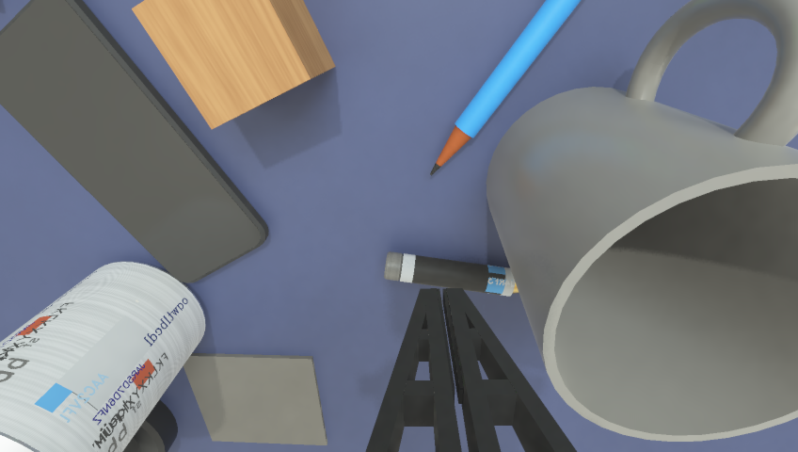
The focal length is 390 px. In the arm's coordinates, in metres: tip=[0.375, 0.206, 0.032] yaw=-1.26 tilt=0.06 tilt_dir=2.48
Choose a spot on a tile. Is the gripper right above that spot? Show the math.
Tile: pixel (258, 397)
Going straight down, the gripper lands at: (433, 173)
Gap right in the picture ≈ -0.122 m
Gap up in the picture ≈ -0.170 m
Picture right, in the arm's axes = (cos(yaw), sin(yaw)) = (cos(-1.26), sin(-1.26)) = (0.306, -0.952)
Picture up, in the arm's axes = (-sin(yaw), cos(yaw)) = (0.952, 0.306)
Move = gap right · picture right + gap up · picture up = -0.122 · (0.306, -0.952) + (-0.170) · (0.952, 0.306) = (-0.199, 0.064) m
Goal = tip + move = (0.375, 0.206) + (-0.199, 0.064) = (0.176, 0.270) m
Distance to move = √((-0.199)² + 0.064²) = 0.209 m
Lined up (within 0.02 m)? 0.209 ≥ 0.02, so no
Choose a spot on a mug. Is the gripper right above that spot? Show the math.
Mug: pixel (681, 276)
Going straight down, the gripper lands at: (433, 173)
Gap right in the picture ≈ 0.102 m
Gap up in the picture ≈ -0.032 m
Picture right, in the arm's axes = (cos(yaw), sin(yaw)) = (cos(-1.26), sin(-1.26)) = (0.306, -0.952)
Picture up, in the arm's axes = (-sin(yaw), cos(yaw)) = (0.952, 0.306)
Move = gap right · picture right + gap up · picture up = 0.102 · (0.306, -0.952) + (-0.032) · (0.952, 0.306) = (0.001, -0.107) m
Goal = tip + move = (0.375, 0.206) + (0.001, -0.107) = (0.376, 0.099) m
Distance to move = √(0.001² + (-0.107)²) = 0.107 m
Lined up (within 0.02 m)? 0.107 ≥ 0.02, so no
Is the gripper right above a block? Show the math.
Block: pixel (235, 50)
Going straight down, the gripper lands at: (433, 173)
Gap right in the picture ≈ -0.070 m
Gap up in the picture ≈ 0.058 m
Picture right, in the arm's axes = (cos(yaw), sin(yaw)) = (cos(-1.26), sin(-1.26)) = (0.306, -0.952)
Picture up, in the arm's axes = (-sin(yaw), cos(yaw)) = (0.952, 0.306)
Move = gap right · picture right + gap up · picture up = -0.070 · (0.306, -0.952) + 0.058 · (0.952, 0.306) = (0.034, 0.084) m
Goal = tip + move = (0.375, 0.206) + (0.034, 0.084) = (0.409, 0.290) m
Distance to move = √(0.034² + 0.084²) = 0.091 m
Lined up (within 0.02 m)? 0.091 ≥ 0.02, so no
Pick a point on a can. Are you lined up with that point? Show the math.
Can: pixel (96, 361)
Going straight down, the gripper lands at: (433, 173)
Gap right in the picture ≈ -0.150 m
Gap up in the picture ≈ -0.066 m
Picture right, in the arm's axes = (cos(yaw), sin(yaw)) = (cos(-1.26), sin(-1.26)) = (0.306, -0.952)
Picture up, in the arm's axes = (-sin(yaw), cos(yaw)) = (0.952, 0.306)
Move = gap right · picture right + gap up · picture up = -0.150 · (0.306, -0.952) + (-0.066) · (0.952, 0.306) = (-0.109, 0.123) m
Goal = tip + move = (0.375, 0.206) + (-0.109, 0.123) = (0.266, 0.329) m
Distance to move = √((-0.109)² + 0.123²) = 0.164 m
Lined up (within 0.02 m)? 0.164 ≥ 0.02, so no
